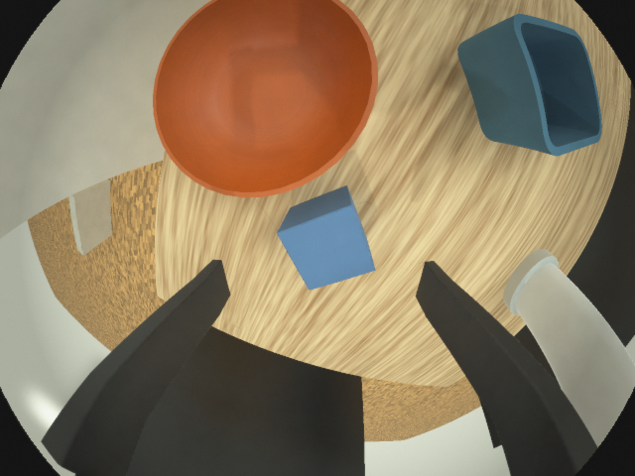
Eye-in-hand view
Taking depth into account, the cube at x=326, y=239 and pixel x=259, y=204 are 2.8 inches apart.
Measured from the camera, the bowl at x=264, y=93 is 4.8 inches away.
Of pixel x=259, y=204 and the cube at x=326, y=239, nearest the camera position is the cube at x=326, y=239.
The actual distance between the bowl at x=264, y=93 and pixel x=169, y=62 is close to 2.7 inches.
Pixel x=294, y=270 and pixel x=298, y=24 sit about 7.4 inches from each other.
Pixel x=294, y=270 is more remote from the camera than pixel x=342, y=115 by 3.1 inches.
